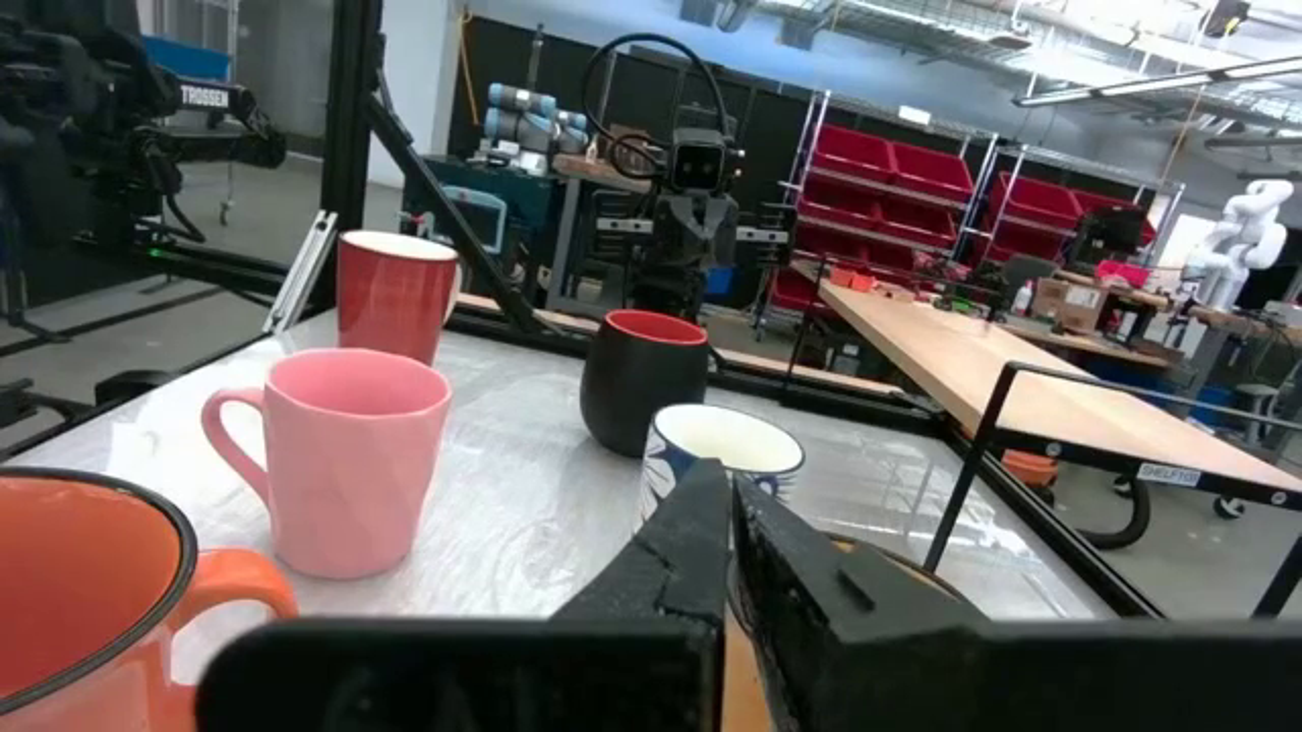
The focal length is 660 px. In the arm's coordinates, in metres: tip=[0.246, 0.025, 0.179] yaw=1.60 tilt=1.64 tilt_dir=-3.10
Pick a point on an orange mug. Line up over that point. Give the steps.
Orange mug: at (110, 578)
Going straight down, the gripper lands: below the picture
Error right in the picture ≈ -0.167 m
Error up in the picture ≈ 0.082 m
Picture right, in the arm's axes = (cos(yaw), sin(yaw)) = (cos(1.60), sin(1.60)) = (-0.029, 1.000)
Picture up, in the arm's axes = (-sin(yaw), cos(yaw)) = (-1.000, -0.029)
Move = error right × picture right + error up × picture up = -0.167 × (-0.029, 1.000) + 0.082 × (-1.000, -0.029) = (-0.077, -0.169) m
New position = tip + move = (0.246, 0.025) + (-0.077, -0.169) = (0.169, -0.144) m
Distance to move = √((-0.077)² + (-0.169)²) = 0.186 m
Lined up before moving (within 0.02 m)? 0.186 ≥ 0.02, so no
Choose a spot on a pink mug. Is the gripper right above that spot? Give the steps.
Pink mug: at (381, 389)
Going straight down, the gripper lands: below the picture
Error right in the picture ≈ -0.150 m
Error up in the picture ≈ 0.256 m
Picture right, in the arm's axes = (cos(yaw), sin(yaw)) = (cos(1.60), sin(1.60)) = (-0.029, 1.000)
Picture up, in the arm's axes = (-sin(yaw), cos(yaw)) = (-1.000, -0.029)
Move = error right × picture right + error up × picture up = -0.150 × (-0.029, 1.000) + 0.256 × (-1.000, -0.029) = (-0.252, -0.157) m
New position = tip + move = (0.246, 0.025) + (-0.252, -0.157) = (-0.006, -0.132) m
Distance to move = √((-0.252)² + (-0.157)²) = 0.297 m
Lined up (within 0.02 m)? 0.297 ≥ 0.02, so no
